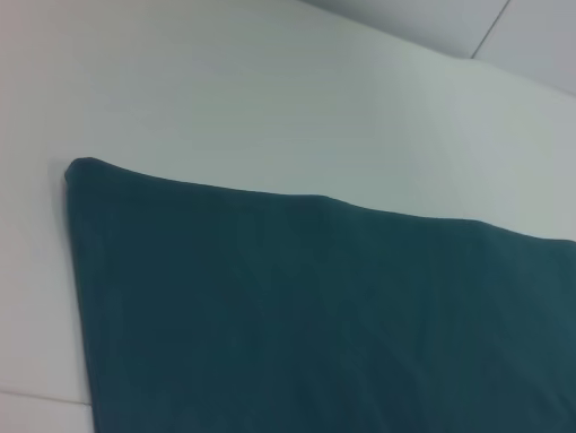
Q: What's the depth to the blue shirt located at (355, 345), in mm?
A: roughly 388 millimetres
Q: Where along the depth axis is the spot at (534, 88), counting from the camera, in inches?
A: roughly 34 inches
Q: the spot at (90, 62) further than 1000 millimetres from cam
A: no
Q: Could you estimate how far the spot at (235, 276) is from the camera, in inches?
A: roughly 15 inches
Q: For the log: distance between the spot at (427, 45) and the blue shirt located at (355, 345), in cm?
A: roughly 53 centimetres
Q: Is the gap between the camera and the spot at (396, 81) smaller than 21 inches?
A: no
